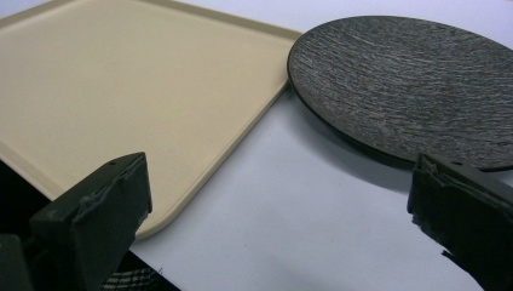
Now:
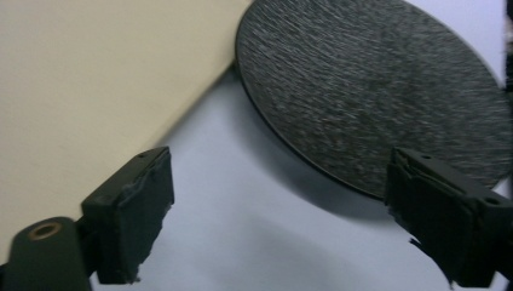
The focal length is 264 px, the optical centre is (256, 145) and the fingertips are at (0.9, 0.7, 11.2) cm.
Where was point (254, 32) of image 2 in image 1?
[302, 60]
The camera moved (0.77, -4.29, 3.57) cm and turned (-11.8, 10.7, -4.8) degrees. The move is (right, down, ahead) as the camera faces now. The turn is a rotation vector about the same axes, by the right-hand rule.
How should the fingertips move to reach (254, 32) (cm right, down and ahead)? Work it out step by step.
In image 1: (302, 60)
Lens distortion: small
Corrected for the turn = (302, 60) rotated by (11.8, -10.7, 4.8) degrees = (264, 0)
Parallax in y = 0 - 32 = -32 px
Pixels from centre = 0 - 145 = -145 px
Depth = (focal length * move down - pixels from centre * move ahead) / parallax = (264 * (-4.29) - (-145) * 3.57) / (-32) = (-1132.56 - (-517.65)) / (-32) = -614.91 / (-32) = 19.2 cm
Right of the camera = (x - centre x) * depth / focal length = (254 - 256) * 19.2 / 264 = -0.1 cm
Down from the camera = (y - centre y) * depth / focal length = (32 - 145) * 19.2 / 264 = -8.2 cm
From the fingertips = (right, down, depth) - fingertips = (-0.1, -8.2, 19.2) - (0.9, 0.7, 11.2) = (-1.0, -8.9, 8.0) cm
Would the fingertips close on that exact spot? no
